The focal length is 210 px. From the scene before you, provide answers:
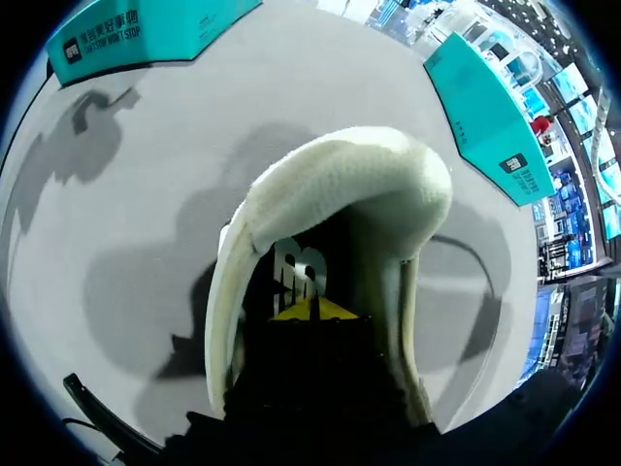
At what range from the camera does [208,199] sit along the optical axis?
0.138 m

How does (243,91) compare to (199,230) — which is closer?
(199,230)

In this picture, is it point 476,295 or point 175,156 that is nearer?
point 175,156

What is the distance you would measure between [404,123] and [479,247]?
0.211 metres

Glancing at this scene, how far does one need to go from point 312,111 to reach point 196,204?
14.2cm

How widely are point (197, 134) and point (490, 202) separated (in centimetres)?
45.0

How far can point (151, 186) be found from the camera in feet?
0.408

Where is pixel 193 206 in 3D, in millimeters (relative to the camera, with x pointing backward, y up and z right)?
(-134, 13, -90)

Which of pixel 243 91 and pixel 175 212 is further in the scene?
pixel 243 91

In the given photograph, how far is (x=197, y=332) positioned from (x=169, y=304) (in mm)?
29

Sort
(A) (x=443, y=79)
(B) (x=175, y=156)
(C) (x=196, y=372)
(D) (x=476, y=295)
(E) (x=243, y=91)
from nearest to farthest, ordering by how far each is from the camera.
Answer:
(C) (x=196, y=372)
(B) (x=175, y=156)
(E) (x=243, y=91)
(D) (x=476, y=295)
(A) (x=443, y=79)

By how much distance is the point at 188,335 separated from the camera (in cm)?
11.1

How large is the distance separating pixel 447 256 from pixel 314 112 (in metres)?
0.218

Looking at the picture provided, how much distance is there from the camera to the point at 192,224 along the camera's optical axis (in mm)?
131

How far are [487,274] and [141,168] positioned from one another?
0.449 metres

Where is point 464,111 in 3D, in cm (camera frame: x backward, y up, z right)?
(-24.6, 19.5, 25.9)

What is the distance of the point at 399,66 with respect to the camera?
28.7 centimetres

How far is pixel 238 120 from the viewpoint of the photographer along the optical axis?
0.160m

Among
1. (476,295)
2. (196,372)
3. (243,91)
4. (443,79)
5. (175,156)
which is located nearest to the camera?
(196,372)

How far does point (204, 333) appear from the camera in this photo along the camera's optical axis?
11.6 cm

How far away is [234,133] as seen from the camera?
0.156 metres

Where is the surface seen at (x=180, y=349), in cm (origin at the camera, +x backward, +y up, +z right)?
(-10.6, -9.1, -9.8)

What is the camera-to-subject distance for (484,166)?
265mm
